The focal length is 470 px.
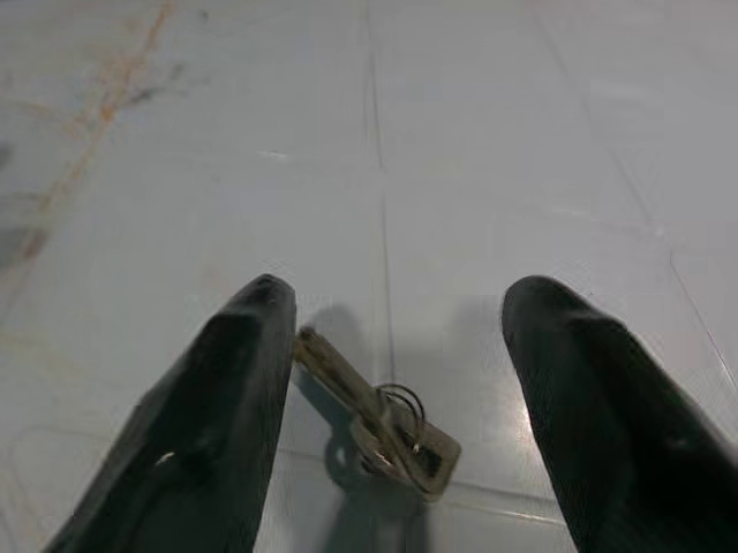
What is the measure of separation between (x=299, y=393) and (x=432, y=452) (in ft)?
0.122

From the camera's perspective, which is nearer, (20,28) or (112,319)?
(112,319)

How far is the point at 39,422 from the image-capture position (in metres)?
0.111

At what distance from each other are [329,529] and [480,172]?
0.141 metres

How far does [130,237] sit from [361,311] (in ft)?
0.251

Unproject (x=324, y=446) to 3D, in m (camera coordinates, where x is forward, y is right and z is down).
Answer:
(0.114, -0.010, 0.042)

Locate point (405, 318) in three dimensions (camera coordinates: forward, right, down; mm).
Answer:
(141, 11, 13)

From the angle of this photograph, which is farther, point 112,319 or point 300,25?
point 300,25

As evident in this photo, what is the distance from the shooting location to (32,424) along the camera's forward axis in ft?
0.362

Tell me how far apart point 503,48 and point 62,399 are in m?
0.262

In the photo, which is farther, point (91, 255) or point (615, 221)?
point (615, 221)

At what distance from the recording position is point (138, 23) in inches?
8.93

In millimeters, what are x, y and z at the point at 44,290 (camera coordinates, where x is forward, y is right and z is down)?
(132, -92, 5)

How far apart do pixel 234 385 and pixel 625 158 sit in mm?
208

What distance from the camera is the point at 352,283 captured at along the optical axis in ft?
0.479

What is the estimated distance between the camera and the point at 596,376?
6.7 centimetres

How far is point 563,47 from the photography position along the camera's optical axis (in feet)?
0.888

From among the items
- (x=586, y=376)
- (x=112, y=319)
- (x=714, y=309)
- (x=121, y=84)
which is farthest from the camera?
(x=121, y=84)

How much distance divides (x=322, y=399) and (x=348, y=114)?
5.07 inches

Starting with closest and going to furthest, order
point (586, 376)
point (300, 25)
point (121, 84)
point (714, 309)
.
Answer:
1. point (586, 376)
2. point (714, 309)
3. point (121, 84)
4. point (300, 25)

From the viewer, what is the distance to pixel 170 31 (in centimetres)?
22.6

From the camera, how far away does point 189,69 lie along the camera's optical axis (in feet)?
0.681

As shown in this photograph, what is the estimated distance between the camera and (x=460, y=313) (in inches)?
5.67
